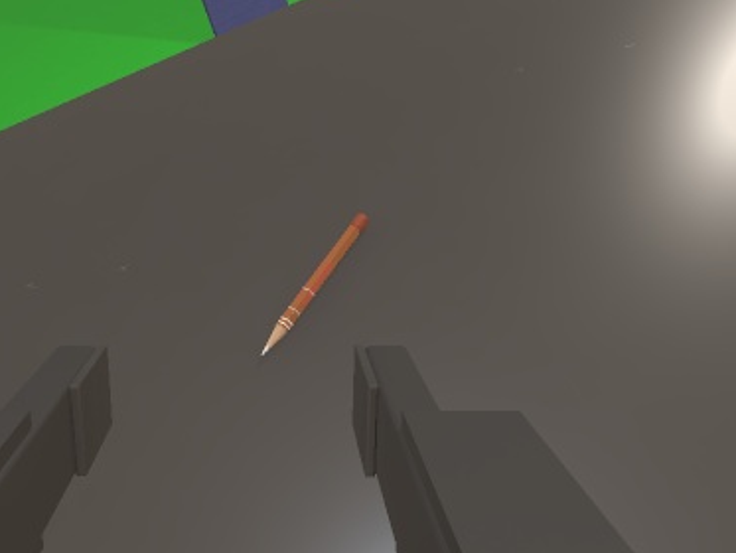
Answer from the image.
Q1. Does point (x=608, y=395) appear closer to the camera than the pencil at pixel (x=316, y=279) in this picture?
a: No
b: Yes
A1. b

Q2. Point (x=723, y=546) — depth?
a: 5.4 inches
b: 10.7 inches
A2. b

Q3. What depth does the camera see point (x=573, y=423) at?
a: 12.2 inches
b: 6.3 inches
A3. a

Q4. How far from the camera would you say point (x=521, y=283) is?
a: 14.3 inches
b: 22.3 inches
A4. a

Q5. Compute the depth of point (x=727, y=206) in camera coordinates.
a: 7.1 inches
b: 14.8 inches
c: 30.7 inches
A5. b

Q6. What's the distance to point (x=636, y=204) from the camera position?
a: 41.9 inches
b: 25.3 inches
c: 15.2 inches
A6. c

